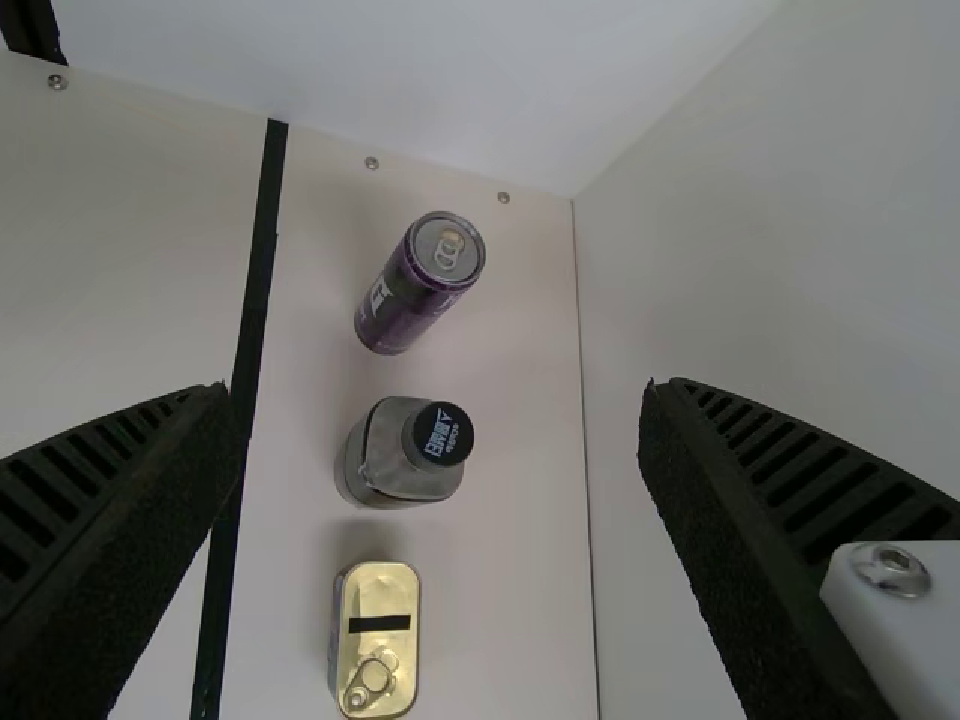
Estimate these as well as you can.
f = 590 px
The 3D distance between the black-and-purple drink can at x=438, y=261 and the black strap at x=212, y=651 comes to 306 millimetres.
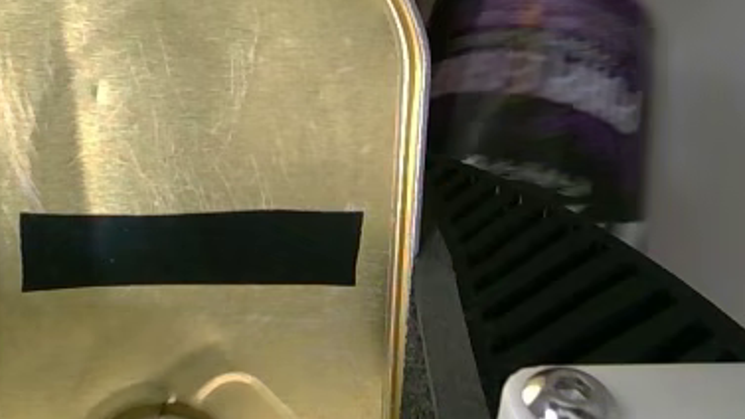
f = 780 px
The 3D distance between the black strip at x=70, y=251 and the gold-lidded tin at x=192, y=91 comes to 24 millimetres.
